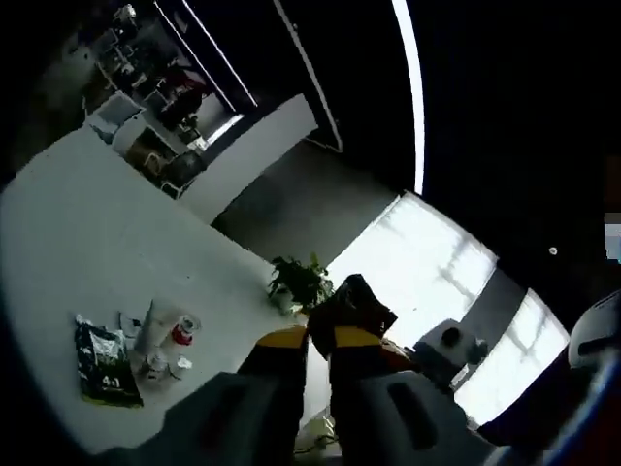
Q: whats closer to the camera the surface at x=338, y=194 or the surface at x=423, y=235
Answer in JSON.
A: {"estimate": "surface at x=423, y=235"}
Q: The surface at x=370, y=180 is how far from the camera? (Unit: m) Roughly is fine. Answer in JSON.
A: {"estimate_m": 3.1}
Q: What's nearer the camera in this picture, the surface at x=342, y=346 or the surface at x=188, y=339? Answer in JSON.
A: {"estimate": "surface at x=342, y=346"}
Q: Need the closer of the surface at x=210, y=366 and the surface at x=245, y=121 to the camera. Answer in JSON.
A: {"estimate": "surface at x=210, y=366"}
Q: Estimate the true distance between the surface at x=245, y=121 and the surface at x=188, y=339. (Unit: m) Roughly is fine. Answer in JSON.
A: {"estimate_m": 3.1}
